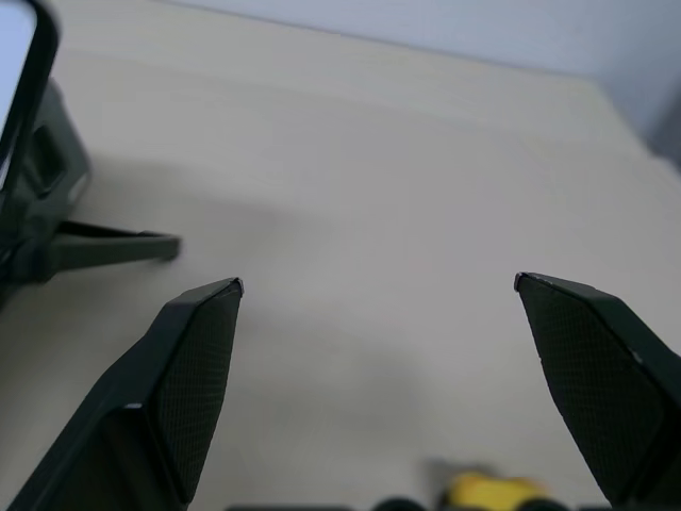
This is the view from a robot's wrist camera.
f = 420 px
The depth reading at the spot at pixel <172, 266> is 20.2 centimeters.
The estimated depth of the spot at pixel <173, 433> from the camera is 6.3 centimeters.
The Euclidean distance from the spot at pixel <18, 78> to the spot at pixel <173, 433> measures 11.4 centimeters.
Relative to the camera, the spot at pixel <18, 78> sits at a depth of 11.7 centimeters.
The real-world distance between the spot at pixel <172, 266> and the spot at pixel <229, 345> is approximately 12.0 centimeters.
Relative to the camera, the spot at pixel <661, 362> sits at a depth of 6.3 centimeters.
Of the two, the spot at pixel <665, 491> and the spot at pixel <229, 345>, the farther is the spot at pixel <229, 345>.
